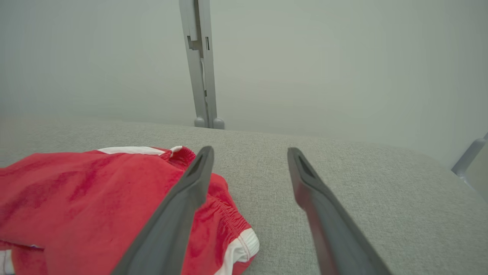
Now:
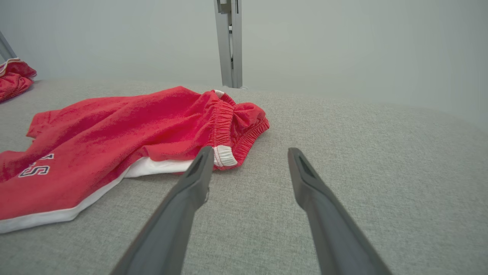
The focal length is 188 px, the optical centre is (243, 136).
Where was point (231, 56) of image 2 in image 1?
[205, 91]
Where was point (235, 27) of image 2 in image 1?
[206, 63]
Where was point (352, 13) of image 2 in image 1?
[318, 53]
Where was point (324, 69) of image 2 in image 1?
[295, 103]
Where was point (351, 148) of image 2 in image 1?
hidden
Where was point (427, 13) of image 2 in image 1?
[387, 53]
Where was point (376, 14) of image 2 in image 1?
[340, 54]
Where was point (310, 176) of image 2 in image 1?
on the gripper
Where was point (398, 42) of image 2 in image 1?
[362, 79]
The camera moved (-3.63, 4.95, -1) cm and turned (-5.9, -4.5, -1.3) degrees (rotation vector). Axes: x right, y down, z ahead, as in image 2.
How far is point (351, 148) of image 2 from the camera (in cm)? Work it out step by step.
Match in image 1: hidden, so can't triangulate
Depth ≈ 23.0 cm
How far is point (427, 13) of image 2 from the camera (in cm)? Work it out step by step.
Match in image 1: (387, 53)
Lens distortion: too large to triangulate
Depth ≈ 45.1 cm
